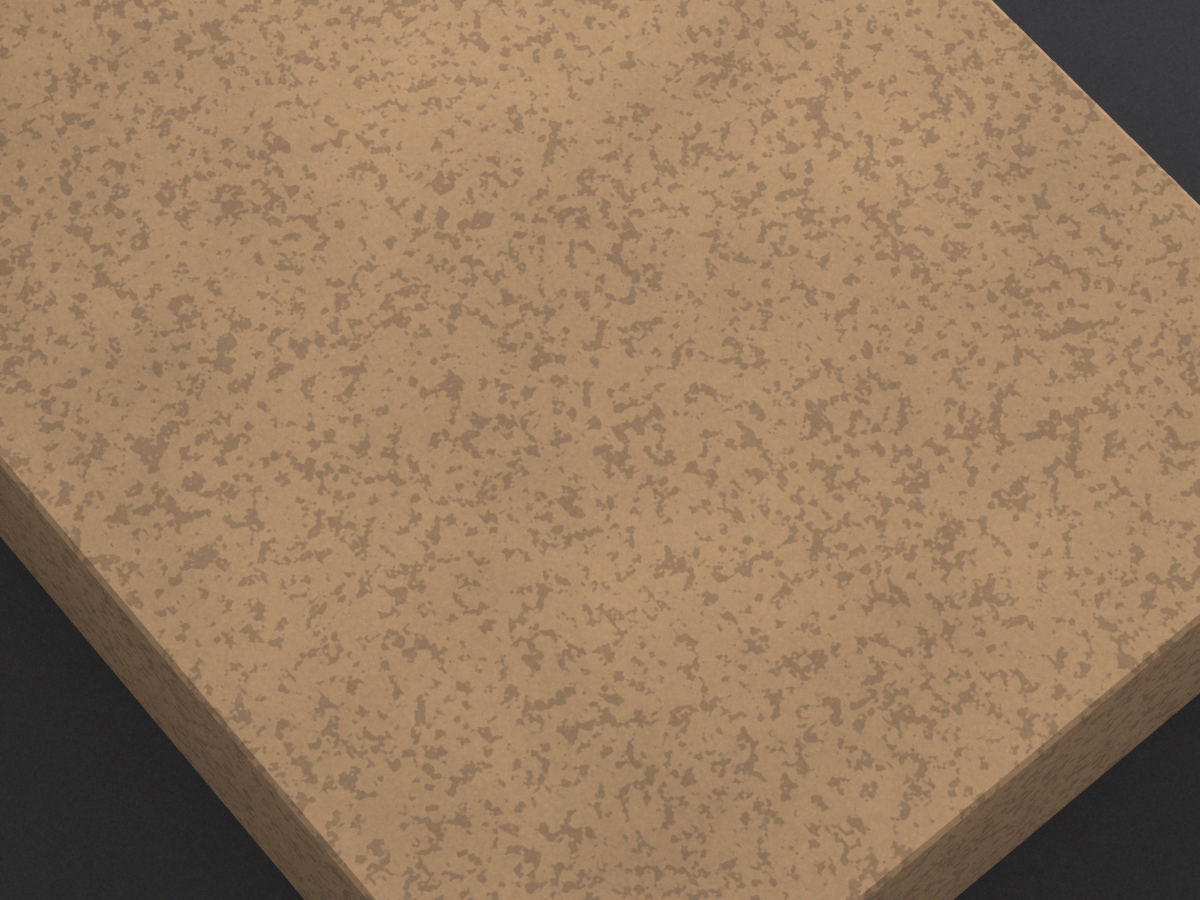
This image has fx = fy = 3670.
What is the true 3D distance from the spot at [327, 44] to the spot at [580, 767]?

12.3 cm.

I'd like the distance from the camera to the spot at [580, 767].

51.9 cm.

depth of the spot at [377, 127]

55.9 cm.

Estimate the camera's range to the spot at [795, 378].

54.3 cm.

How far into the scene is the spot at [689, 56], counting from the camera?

56.5 cm.

